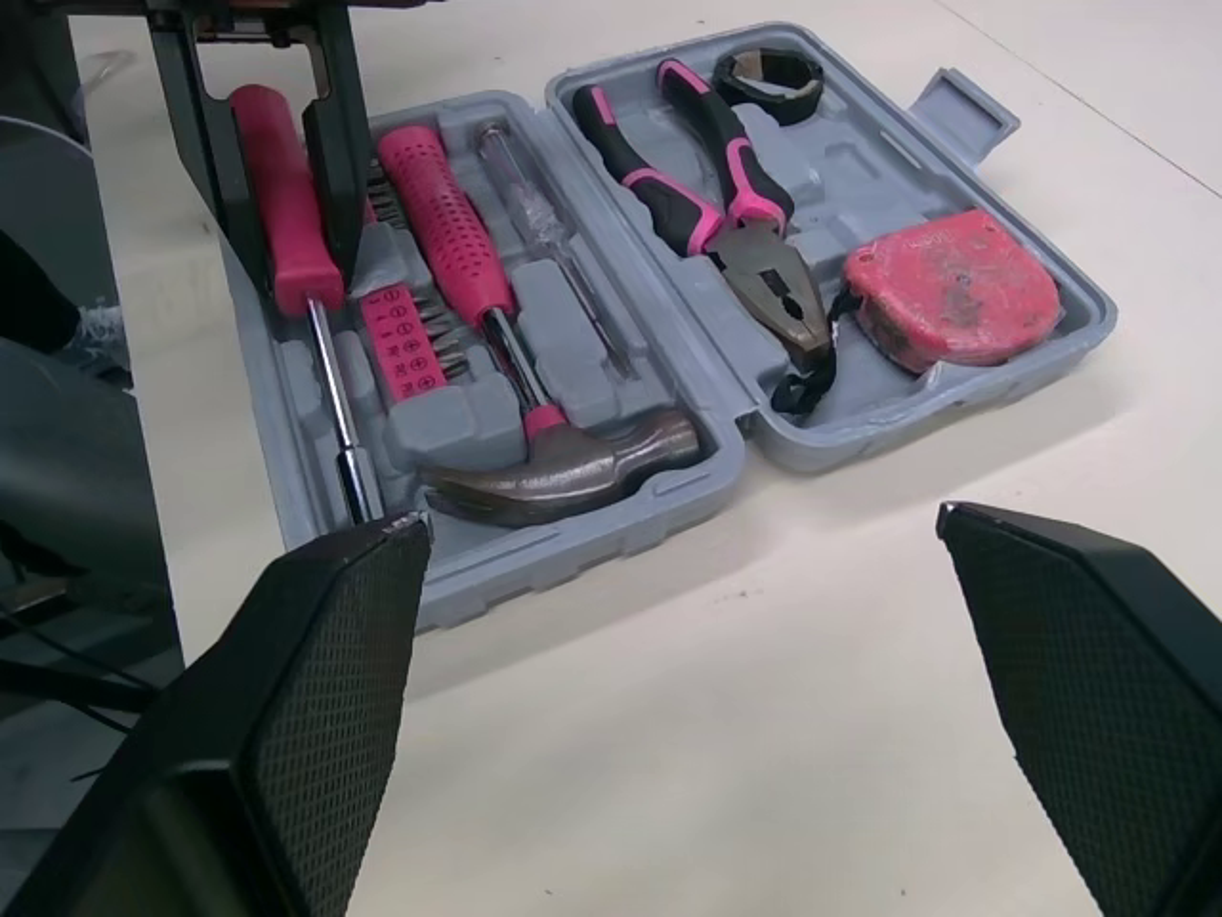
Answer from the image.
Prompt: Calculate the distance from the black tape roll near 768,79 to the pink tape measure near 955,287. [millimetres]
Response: I get 150 millimetres.

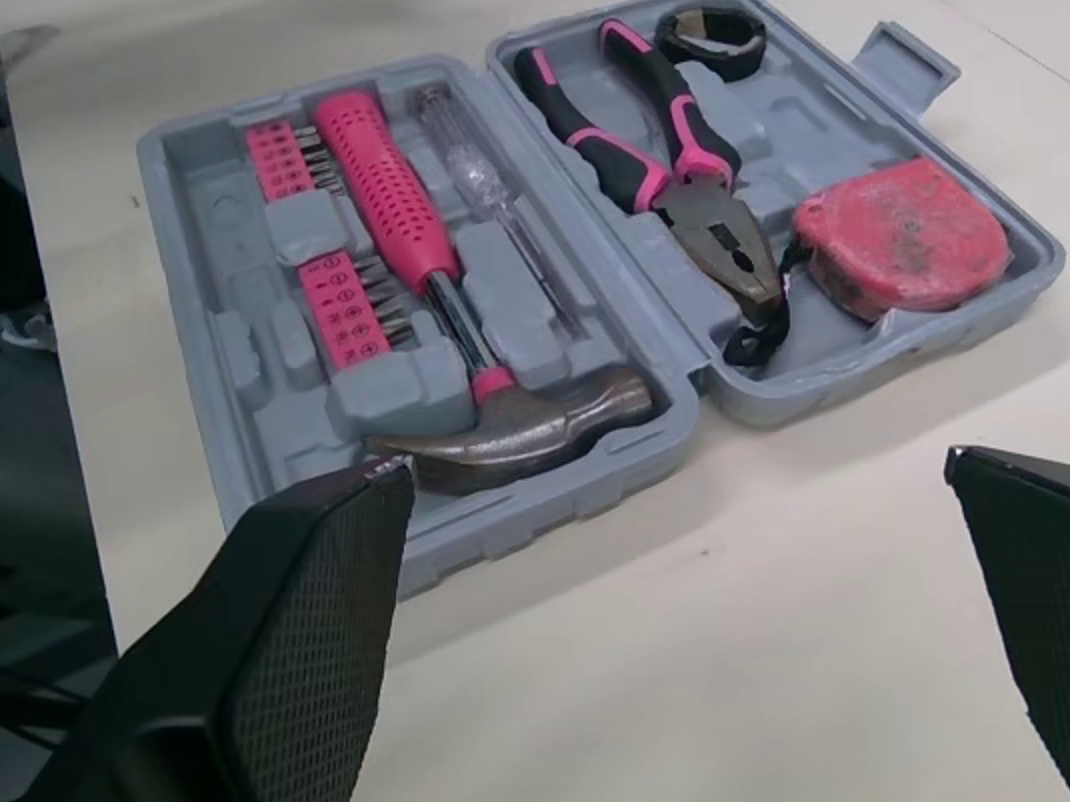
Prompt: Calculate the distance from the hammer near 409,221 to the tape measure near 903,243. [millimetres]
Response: I get 155 millimetres.

